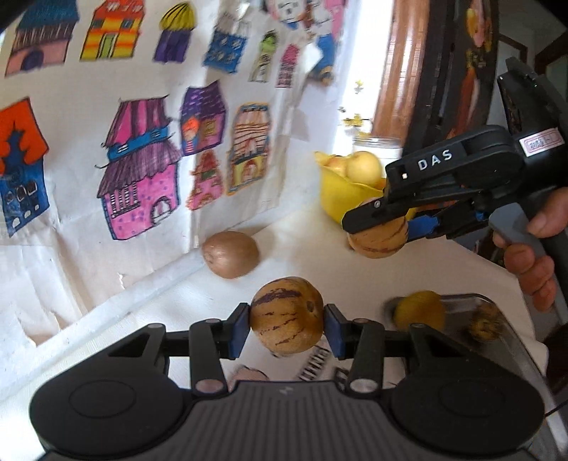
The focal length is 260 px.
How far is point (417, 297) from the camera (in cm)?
23.4
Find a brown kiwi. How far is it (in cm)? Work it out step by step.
Position in the image: (231, 254)
Endpoints: (206, 263), (256, 244)
Span in pixels = √((256 − 206)² + (263 − 244)²) = 53 px
Actual span ≈ 5.9 cm
Distance from the camera = focal length × actual span / span in pixels = 260 × 5.9 / 53 = 28.9 cm
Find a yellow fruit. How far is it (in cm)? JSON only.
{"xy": [419, 312], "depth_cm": 22.0}
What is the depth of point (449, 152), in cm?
11.8
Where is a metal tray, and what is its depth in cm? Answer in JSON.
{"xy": [504, 319], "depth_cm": 22.1}
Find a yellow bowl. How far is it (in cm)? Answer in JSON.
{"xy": [341, 199], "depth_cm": 39.5}
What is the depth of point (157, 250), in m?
0.218
